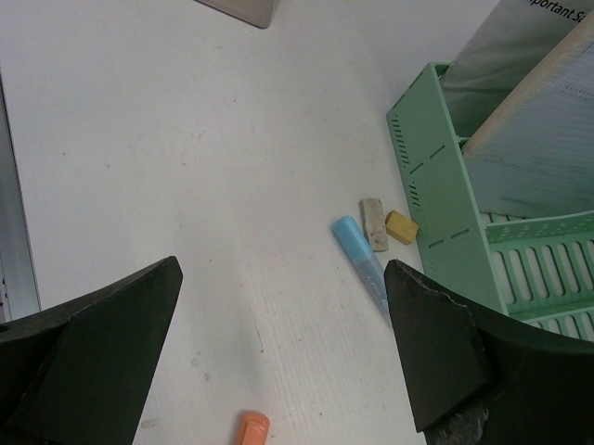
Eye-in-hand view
What's the 3D distance the blue highlighter at (361, 260) to the yellow eraser at (402, 225)?
[A] 0.030 meters
[B] 0.062 meters
[C] 0.007 meters
[D] 0.015 meters
=> B
Depth of the yellow eraser at (402, 225) from the viewer?
[A] 0.366 meters
[B] 0.197 meters
=> A
How far is it from the surface at (436, 426) over to the grey eraser at (373, 224)?
[A] 0.128 meters
[B] 0.571 meters
[C] 0.271 meters
[D] 1.206 meters
=> C
